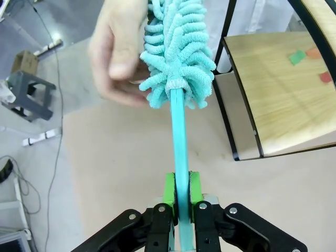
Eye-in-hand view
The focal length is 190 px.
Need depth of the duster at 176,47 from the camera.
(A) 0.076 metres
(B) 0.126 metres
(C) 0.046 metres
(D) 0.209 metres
(B) 0.126 metres

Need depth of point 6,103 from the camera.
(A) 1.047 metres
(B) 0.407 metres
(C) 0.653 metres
(A) 1.047 metres

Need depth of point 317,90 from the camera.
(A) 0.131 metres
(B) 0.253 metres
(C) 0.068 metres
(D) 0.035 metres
(B) 0.253 metres

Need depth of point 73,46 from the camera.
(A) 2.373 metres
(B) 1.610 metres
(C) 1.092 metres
(B) 1.610 metres

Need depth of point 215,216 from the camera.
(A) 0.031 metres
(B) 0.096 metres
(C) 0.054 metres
(B) 0.096 metres

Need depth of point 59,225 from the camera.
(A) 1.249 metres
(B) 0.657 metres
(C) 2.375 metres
(A) 1.249 metres

